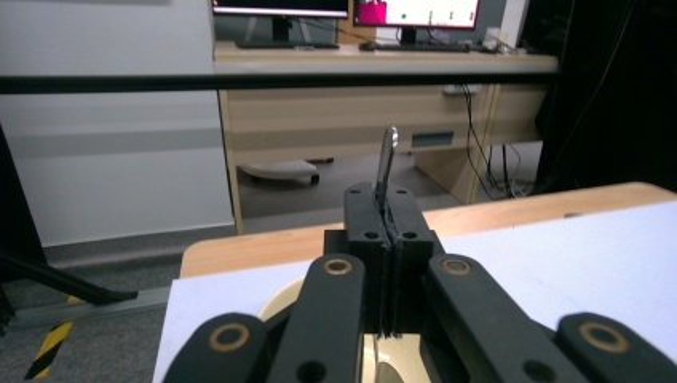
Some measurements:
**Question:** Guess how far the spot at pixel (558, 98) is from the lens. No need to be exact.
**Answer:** roughly 138 cm

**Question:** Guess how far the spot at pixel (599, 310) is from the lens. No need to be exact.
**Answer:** roughly 32 cm

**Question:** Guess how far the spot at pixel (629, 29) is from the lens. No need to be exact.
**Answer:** roughly 113 cm

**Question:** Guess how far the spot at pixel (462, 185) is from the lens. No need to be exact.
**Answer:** roughly 183 cm

